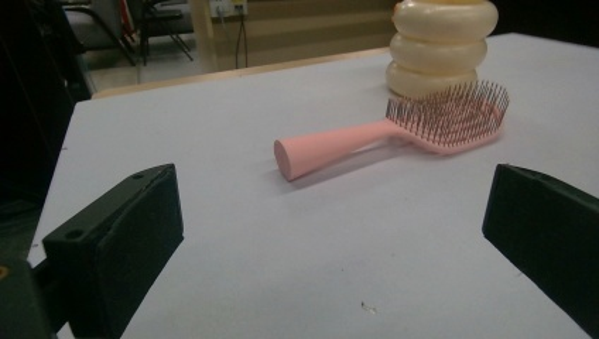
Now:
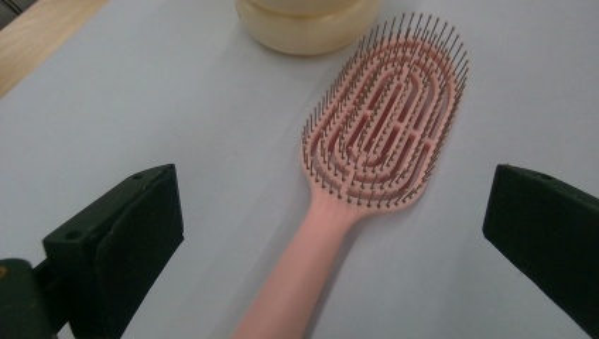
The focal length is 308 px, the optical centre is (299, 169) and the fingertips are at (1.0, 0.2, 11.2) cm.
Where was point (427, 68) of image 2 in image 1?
[480, 107]
